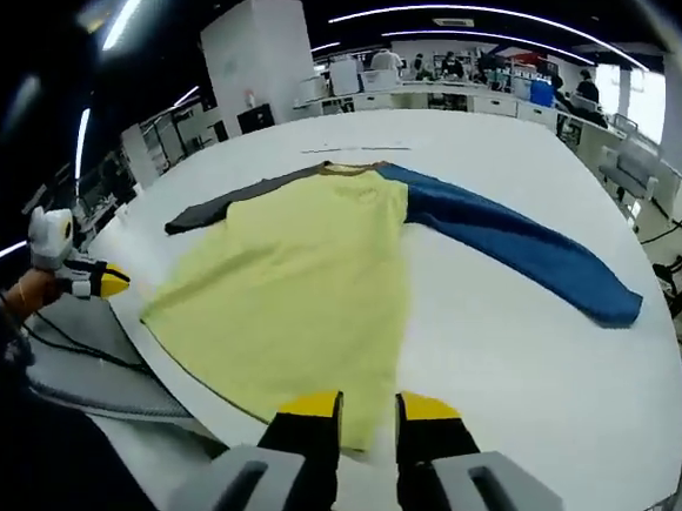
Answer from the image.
<question>Tell which is farther away: point (176, 193) or point (541, 150).</question>
<answer>Point (176, 193).</answer>
<question>Determine whether point (235, 206) or point (461, 94) is closer to the camera.</question>
<answer>Point (235, 206).</answer>
<question>From the camera, how far is point (376, 155) in inches? Spell it out.</question>
<answer>Nineteen inches.</answer>
<question>Find the distance between point (456, 222) and the camera. Measure in inches. Spell it out.</question>
<answer>Ten inches.</answer>
<question>At what distance from the camera does point (345, 206) appear in inches? Spell it out.</question>
<answer>Thirteen inches.</answer>
